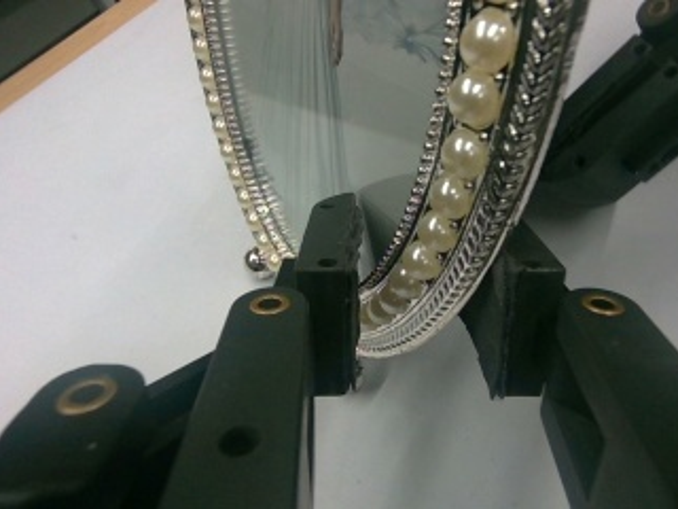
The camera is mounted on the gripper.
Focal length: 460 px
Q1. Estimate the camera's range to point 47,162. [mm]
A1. 264mm

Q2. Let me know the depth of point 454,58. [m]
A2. 0.069m

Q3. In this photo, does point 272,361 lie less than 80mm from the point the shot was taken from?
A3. yes

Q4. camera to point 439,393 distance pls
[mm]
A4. 133mm

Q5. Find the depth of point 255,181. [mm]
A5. 152mm

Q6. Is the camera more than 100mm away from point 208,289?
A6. yes

